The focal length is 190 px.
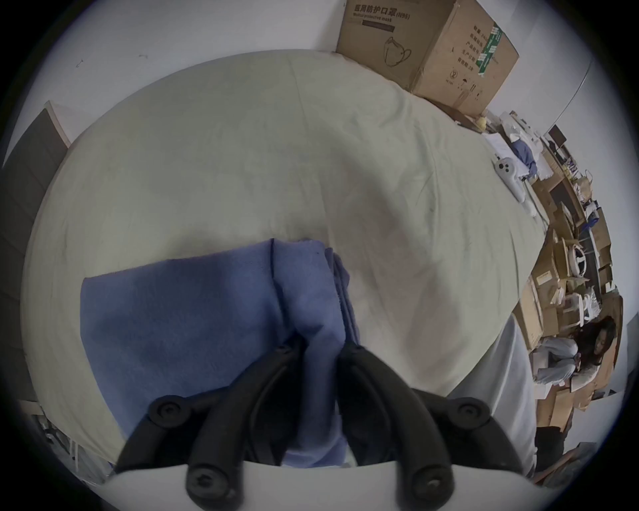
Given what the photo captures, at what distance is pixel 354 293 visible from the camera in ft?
0.502

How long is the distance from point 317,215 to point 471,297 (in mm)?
201

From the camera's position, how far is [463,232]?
20.4 cm

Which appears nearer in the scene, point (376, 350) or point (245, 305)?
point (245, 305)

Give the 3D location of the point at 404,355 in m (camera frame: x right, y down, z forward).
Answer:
(0.075, 0.087, 0.141)

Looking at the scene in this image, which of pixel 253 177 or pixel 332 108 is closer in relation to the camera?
pixel 253 177

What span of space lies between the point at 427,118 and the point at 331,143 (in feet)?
1.066

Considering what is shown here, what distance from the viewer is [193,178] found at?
0.171 meters

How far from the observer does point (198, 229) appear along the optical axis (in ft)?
0.498

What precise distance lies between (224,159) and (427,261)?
0.252m

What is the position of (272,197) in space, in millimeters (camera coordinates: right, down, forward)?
(-46, -57, 174)

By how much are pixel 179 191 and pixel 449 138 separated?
514 mm

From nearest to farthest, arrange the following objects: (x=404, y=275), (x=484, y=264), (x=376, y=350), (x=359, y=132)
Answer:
(x=376, y=350)
(x=404, y=275)
(x=484, y=264)
(x=359, y=132)

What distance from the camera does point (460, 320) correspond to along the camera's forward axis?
0.524 feet

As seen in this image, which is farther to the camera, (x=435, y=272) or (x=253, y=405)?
(x=435, y=272)

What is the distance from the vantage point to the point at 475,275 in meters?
0.184

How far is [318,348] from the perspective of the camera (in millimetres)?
92

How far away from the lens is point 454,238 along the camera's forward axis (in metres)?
0.196

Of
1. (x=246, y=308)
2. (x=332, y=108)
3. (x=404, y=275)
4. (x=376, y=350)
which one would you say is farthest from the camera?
(x=332, y=108)

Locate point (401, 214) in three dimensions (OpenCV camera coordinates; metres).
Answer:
(0.089, -0.045, 0.191)

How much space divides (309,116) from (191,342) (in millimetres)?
315

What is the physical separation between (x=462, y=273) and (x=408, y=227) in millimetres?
89

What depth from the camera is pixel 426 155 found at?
0.250 m
